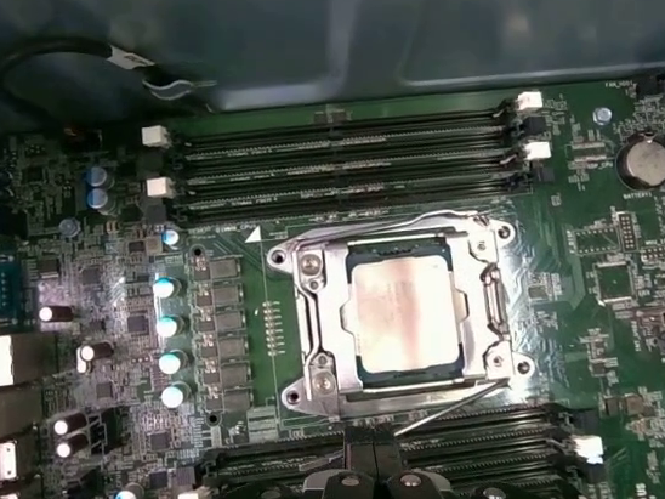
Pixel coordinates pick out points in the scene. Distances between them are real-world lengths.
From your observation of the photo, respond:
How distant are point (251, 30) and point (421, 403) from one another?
0.487 ft

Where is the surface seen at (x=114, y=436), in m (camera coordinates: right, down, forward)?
(-0.083, 0.071, 0.182)

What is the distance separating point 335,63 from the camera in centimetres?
17.9

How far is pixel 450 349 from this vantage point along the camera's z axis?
18.7cm

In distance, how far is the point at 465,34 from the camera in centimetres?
16.6

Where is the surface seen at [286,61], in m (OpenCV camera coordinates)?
(-0.016, -0.068, 0.175)

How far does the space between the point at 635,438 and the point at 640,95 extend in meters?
0.148

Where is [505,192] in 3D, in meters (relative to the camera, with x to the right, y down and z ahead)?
(0.073, -0.024, 0.201)

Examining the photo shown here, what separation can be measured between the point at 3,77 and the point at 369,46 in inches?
4.55

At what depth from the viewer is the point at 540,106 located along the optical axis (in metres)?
0.189

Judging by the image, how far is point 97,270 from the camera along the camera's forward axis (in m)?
0.192

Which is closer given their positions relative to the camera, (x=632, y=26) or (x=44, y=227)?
(x=632, y=26)

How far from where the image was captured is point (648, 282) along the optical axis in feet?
0.660

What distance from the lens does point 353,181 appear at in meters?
0.199

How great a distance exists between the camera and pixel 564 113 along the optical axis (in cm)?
20.8

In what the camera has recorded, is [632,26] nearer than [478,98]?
Yes

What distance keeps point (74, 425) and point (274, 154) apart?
0.128 metres

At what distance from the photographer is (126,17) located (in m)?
0.141

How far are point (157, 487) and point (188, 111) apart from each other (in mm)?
149

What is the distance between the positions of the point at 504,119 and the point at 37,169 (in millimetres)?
193
